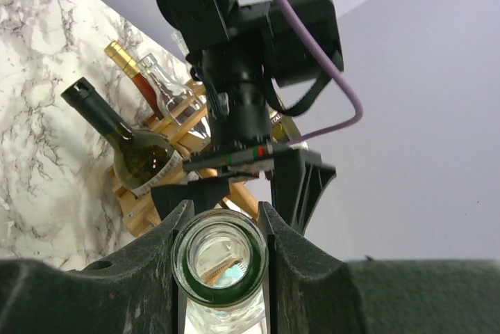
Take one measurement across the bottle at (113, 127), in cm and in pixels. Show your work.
Actual size ≈ 12.5 cm
Endpoints: (74, 82), (160, 180)
Apparent size = √((160 - 74)² + (180 - 82)²) = 130 px
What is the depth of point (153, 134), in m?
0.344
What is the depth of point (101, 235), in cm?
43.3
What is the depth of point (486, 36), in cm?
62.9
